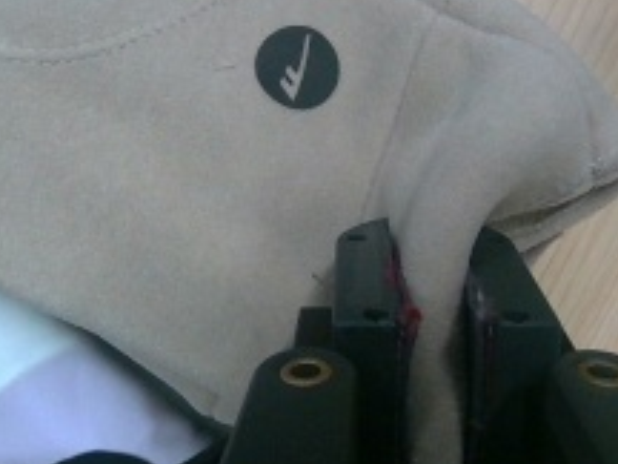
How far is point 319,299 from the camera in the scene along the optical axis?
112mm

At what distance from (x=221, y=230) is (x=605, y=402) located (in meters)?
0.073

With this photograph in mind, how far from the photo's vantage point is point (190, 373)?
11.0 centimetres

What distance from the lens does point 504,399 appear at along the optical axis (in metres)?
0.074

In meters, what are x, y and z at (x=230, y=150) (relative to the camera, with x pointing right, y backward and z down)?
(-0.015, -0.122, -0.016)

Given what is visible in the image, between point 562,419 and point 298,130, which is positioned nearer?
point 562,419

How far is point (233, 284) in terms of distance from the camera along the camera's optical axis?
0.370ft

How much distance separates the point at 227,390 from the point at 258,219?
0.032 metres

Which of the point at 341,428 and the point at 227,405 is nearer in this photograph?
the point at 341,428

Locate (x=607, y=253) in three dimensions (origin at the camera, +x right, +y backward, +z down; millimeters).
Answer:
(103, -205, 7)

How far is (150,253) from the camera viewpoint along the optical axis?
0.112m

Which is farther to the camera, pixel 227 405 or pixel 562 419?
pixel 227 405

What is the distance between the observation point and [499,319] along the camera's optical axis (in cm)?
7.4

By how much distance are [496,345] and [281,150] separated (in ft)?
0.209

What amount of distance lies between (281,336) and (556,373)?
0.053 m

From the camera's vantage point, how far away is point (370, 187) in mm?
119

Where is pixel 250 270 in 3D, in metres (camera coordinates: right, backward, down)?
(-0.010, -0.114, 0.007)

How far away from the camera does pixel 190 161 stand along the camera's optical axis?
12.0 centimetres

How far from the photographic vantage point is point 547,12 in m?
0.247

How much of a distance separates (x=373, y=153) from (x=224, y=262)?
0.035 metres

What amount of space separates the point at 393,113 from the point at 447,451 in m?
0.066
